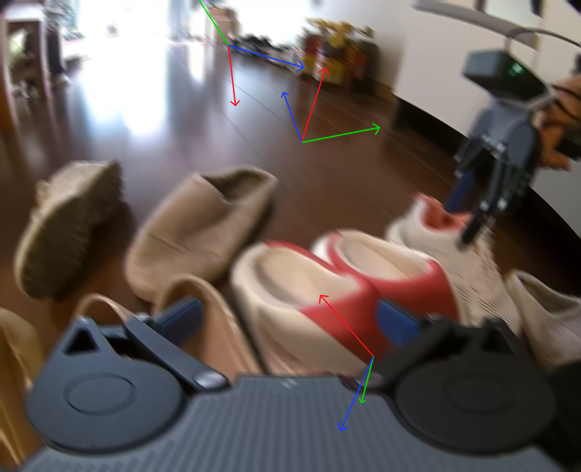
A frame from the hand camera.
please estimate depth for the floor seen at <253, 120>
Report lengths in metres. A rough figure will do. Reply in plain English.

It's roughly 0.68 meters from the lens.

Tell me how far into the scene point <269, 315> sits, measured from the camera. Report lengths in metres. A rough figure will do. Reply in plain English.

Looks like 0.20 meters.

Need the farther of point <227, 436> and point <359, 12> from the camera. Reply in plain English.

I think point <359, 12>.

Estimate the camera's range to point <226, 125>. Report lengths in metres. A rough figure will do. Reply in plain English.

Maybe 0.64 meters.

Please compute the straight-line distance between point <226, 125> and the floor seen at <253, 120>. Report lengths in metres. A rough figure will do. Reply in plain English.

Straight line: 0.08 meters.

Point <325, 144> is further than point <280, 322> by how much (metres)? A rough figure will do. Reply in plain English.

Point <325, 144> is farther by 0.43 meters.

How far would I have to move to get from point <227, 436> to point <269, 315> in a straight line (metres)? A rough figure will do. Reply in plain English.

approx 0.16 meters

